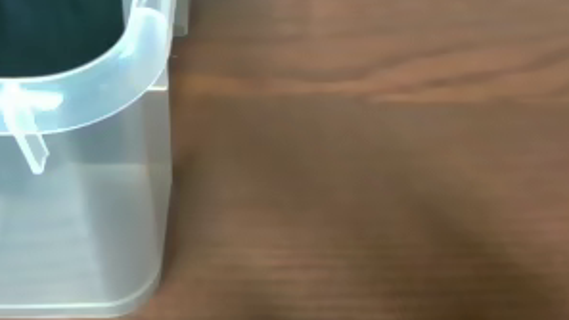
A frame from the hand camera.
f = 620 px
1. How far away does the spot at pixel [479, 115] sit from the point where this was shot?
0.309 meters
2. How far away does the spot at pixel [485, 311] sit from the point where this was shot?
0.244 meters
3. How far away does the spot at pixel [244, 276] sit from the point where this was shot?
0.252 meters
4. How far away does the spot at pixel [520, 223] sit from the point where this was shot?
0.269 meters
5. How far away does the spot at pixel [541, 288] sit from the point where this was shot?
0.251 meters
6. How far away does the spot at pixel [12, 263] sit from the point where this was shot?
0.207 meters
